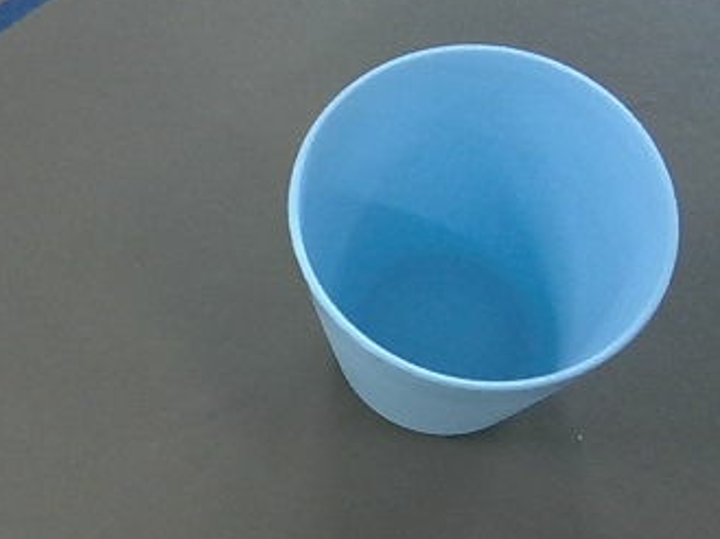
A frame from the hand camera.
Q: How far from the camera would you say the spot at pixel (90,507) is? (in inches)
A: It's 10.4 in away.
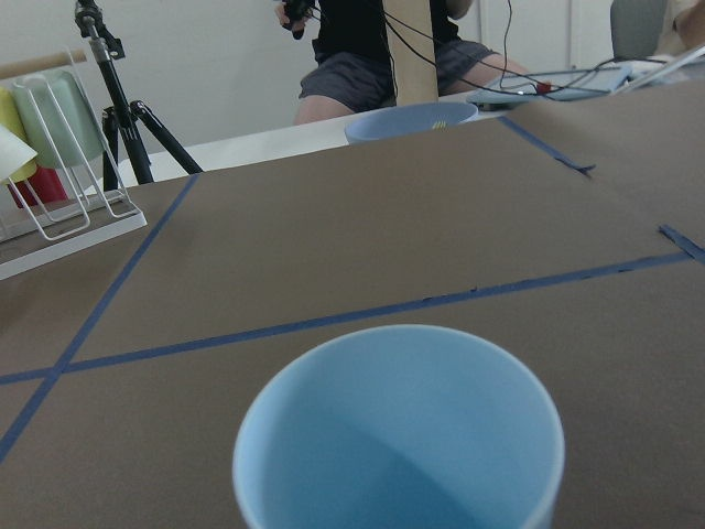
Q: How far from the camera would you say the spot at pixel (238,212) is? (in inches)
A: It's 18.9 in away.
